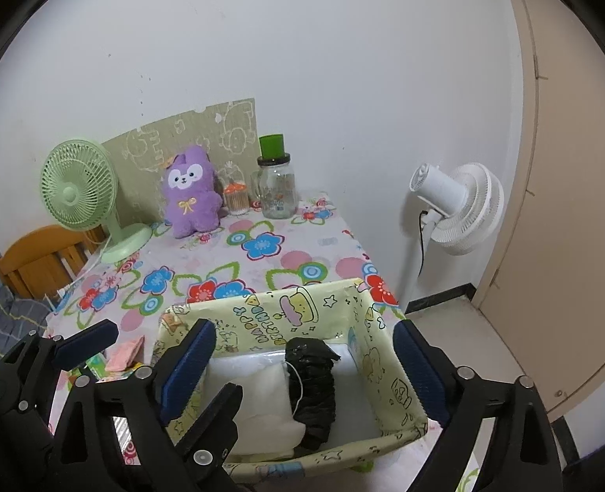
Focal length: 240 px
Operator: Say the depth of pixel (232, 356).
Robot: Depth: 24.9 centimetres.
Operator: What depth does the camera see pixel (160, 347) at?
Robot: I'd say 17.1 centimetres.
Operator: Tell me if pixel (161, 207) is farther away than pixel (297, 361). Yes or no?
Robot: yes
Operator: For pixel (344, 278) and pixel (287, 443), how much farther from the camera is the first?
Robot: Approximately 23.8 centimetres.
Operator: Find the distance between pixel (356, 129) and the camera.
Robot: Looks like 61.3 centimetres.
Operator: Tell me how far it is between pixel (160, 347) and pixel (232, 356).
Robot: Looks like 9.7 centimetres.
